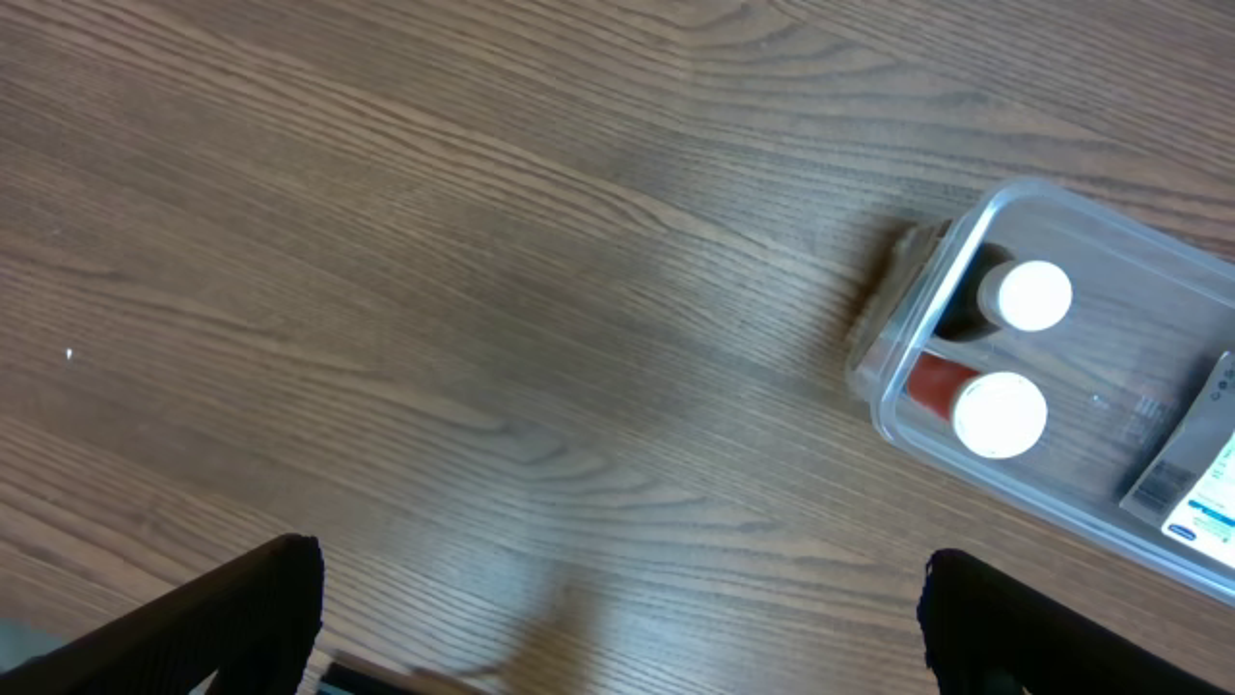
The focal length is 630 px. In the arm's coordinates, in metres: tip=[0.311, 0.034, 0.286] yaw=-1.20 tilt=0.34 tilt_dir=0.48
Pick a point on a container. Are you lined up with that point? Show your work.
Container: at (1122, 360)
Where the gripper would land: (636, 348)
Gap right in the picture ≈ 0.292 m
Gap up in the picture ≈ -0.002 m
Picture right, in the arm's axes = (cos(yaw), sin(yaw)) = (cos(-1.20), sin(-1.20)) = (0.362, -0.932)
Picture up, in the arm's axes = (-sin(yaw), cos(yaw)) = (0.932, 0.362)
Move = gap right * picture right + gap up * picture up = 0.292 * (0.362, -0.932) + (-0.002) * (0.932, 0.362) = (0.104, -0.273) m
New position = tip + move = (0.311, 0.034) + (0.104, -0.273) = (0.415, -0.239) m
Distance to move = sqrt(0.104^2 + (-0.273)^2) = 0.292 m
Lined up (within 0.02 m)? 0.292 >= 0.02, so no
